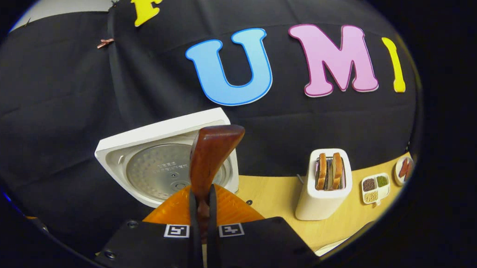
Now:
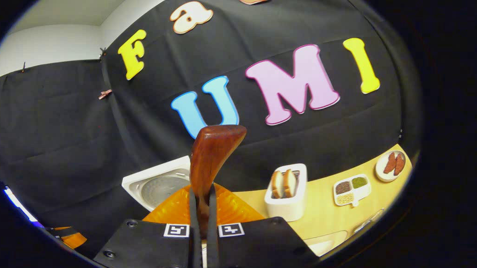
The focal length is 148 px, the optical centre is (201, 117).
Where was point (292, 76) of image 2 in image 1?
[339, 48]
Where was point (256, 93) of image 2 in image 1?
[298, 55]
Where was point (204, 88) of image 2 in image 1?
[234, 38]
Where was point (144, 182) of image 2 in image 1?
[133, 152]
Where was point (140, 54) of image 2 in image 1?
[158, 1]
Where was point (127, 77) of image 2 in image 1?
[136, 24]
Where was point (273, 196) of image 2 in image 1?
[317, 186]
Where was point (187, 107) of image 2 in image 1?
[206, 57]
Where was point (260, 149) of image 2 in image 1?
[290, 125]
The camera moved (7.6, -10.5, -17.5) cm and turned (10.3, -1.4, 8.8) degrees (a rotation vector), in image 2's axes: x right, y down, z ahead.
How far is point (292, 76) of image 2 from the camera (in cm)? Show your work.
Match in image 1: (339, 48)
Lens distortion: too large to triangulate
Estimated depth ≈ 50.7 cm
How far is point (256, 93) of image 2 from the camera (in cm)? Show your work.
Match in image 1: (298, 55)
Lens distortion: too large to triangulate
Estimated depth ≈ 60.1 cm
